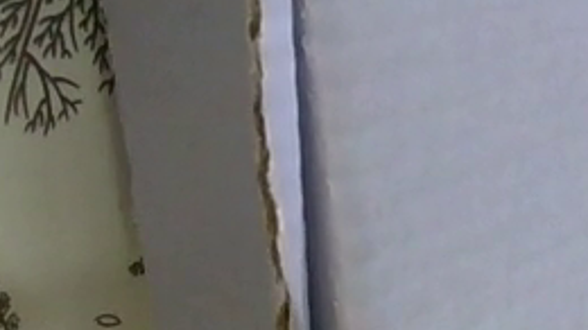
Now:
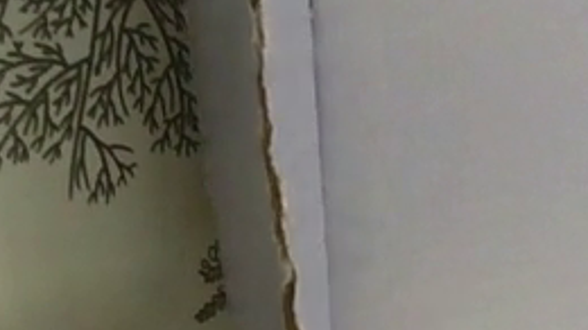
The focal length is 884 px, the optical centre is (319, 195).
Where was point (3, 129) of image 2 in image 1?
out of view
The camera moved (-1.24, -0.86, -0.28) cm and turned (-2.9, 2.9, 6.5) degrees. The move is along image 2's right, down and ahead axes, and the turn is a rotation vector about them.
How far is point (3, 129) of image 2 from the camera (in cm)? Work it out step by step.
Same point in image 1: out of view, so can't triangulate
Depth ≈ 8.8 cm
